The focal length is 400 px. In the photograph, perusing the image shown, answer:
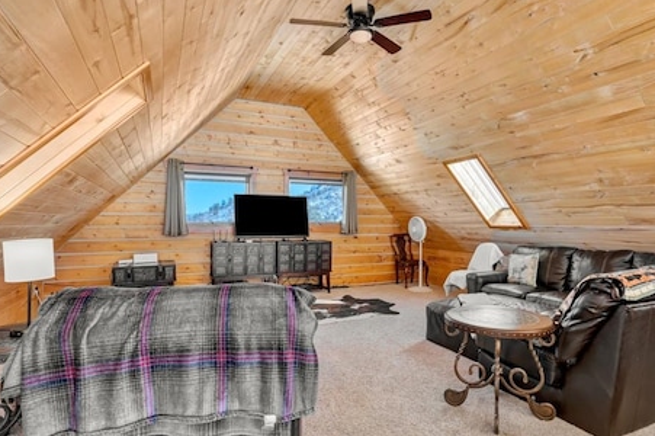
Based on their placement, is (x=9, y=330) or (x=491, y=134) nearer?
(x=9, y=330)

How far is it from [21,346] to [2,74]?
3.89ft

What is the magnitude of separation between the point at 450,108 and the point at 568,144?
1239 millimetres

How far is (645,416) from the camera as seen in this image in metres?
2.36

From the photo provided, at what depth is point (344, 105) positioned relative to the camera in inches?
229

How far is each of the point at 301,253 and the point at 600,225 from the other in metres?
4.22

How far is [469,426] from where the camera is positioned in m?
2.46

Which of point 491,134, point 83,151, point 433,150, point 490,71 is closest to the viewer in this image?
point 83,151

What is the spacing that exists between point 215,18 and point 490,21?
7.40 ft

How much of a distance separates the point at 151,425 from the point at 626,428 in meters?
2.62

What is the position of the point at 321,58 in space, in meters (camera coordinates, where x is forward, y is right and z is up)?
(4.75, -0.05, 1.86)

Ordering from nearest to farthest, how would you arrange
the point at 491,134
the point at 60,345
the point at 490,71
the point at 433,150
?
the point at 60,345
the point at 490,71
the point at 491,134
the point at 433,150

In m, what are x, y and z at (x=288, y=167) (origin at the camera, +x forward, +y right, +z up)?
(7.06, -0.65, 0.87)

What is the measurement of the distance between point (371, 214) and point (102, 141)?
563 centimetres

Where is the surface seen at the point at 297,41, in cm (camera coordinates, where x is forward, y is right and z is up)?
(430, -30, 186)

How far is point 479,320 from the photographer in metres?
2.56

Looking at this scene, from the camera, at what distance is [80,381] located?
5.73 feet

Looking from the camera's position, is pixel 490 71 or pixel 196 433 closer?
pixel 196 433

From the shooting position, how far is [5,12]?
2.73ft

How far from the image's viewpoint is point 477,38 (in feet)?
11.0

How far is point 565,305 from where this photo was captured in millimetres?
2485

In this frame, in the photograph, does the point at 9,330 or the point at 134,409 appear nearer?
the point at 134,409

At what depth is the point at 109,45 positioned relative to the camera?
135 cm
